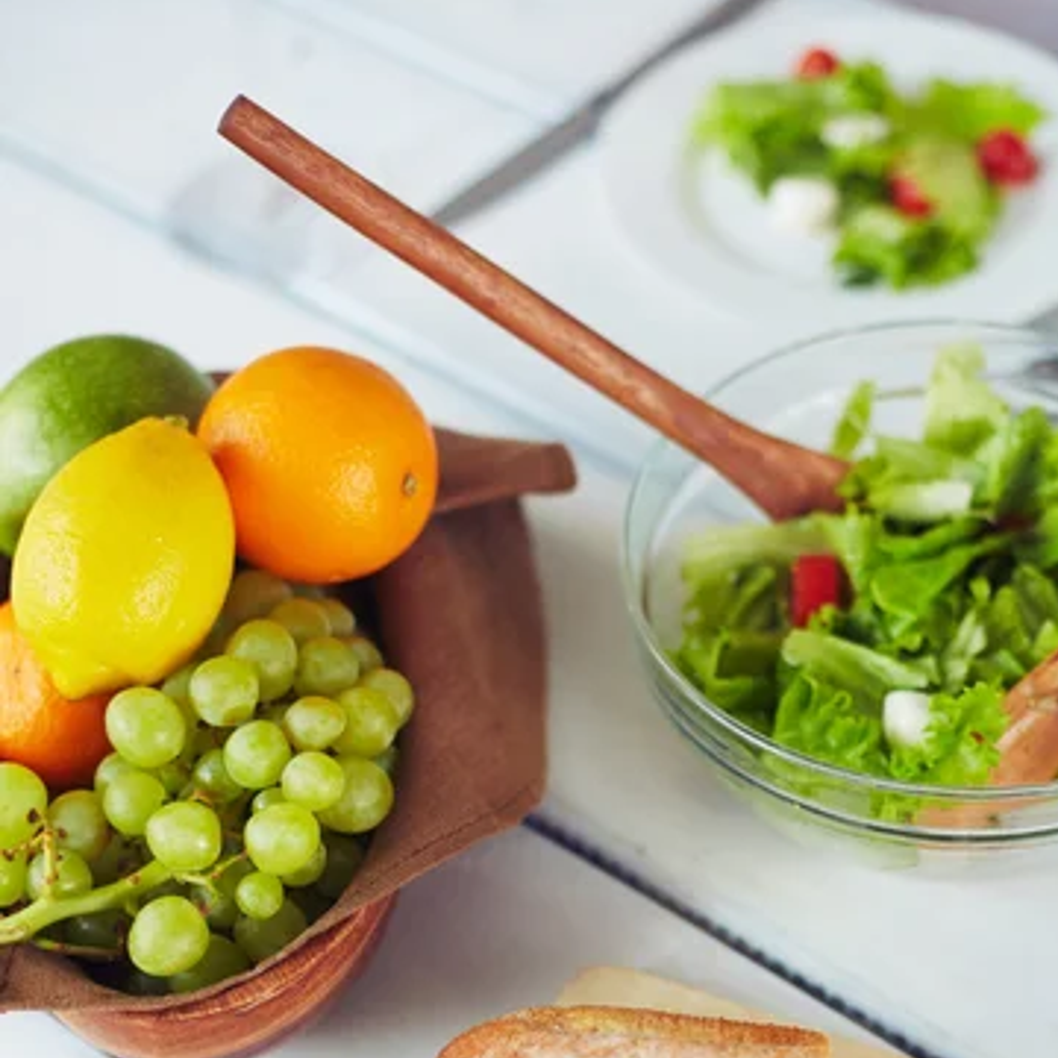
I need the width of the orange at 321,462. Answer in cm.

About 7.6 centimetres, judging by the image.

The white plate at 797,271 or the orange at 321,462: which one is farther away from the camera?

The white plate, I'd say.

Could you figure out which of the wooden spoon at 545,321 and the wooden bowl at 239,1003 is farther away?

I think the wooden spoon.

